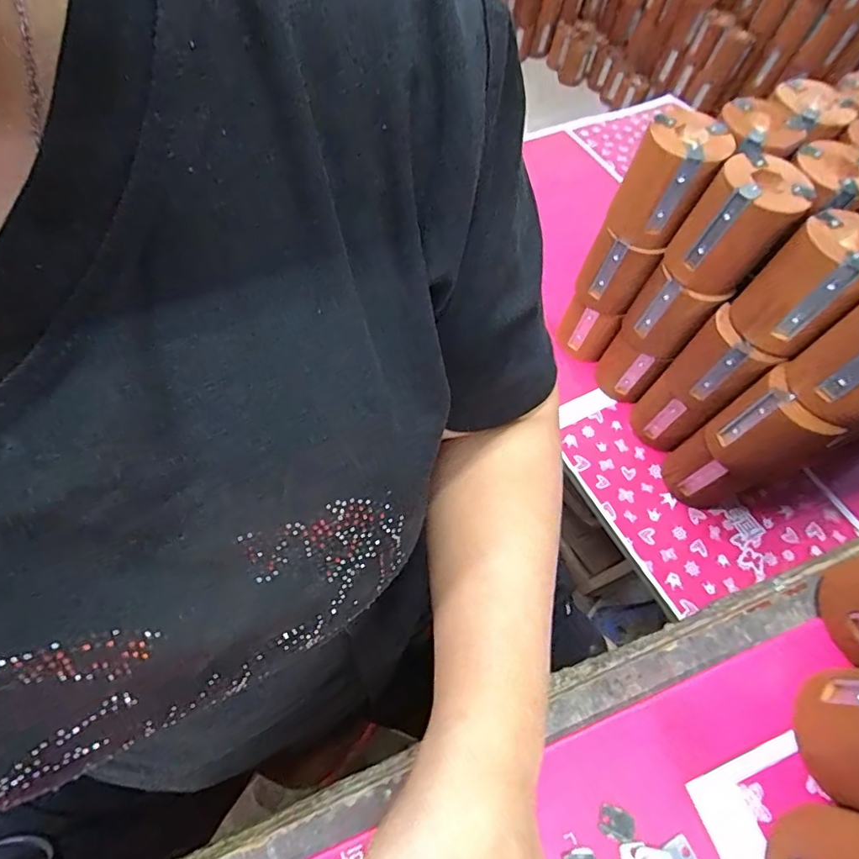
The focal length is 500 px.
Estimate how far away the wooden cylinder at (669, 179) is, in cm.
50.8
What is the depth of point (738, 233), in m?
0.443
